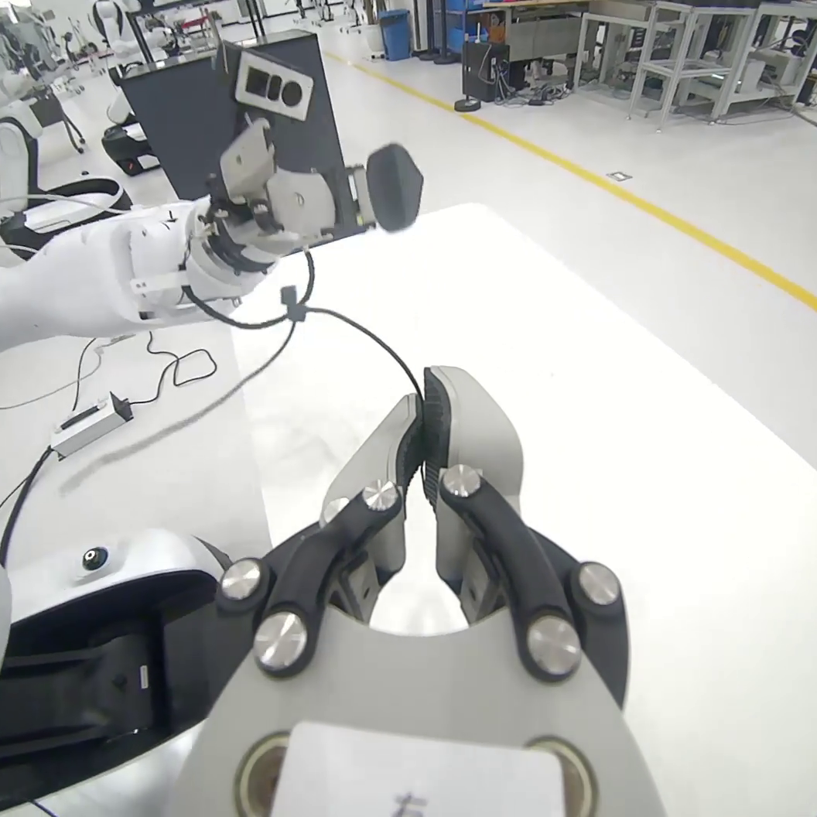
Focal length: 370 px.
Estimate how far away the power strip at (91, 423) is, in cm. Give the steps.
Actual span ~ 36.3 cm
Edges: (49, 448), (129, 401)
Span in the image = sqrt((129 - 49)**2 + (448 - 401)**2) = 93 px
Depth = focal length * actual span / span in the image = 370 * 36.3 / 93 = 144.4 cm
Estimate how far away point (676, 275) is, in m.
1.788
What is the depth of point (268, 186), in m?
0.238
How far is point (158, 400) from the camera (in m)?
1.498
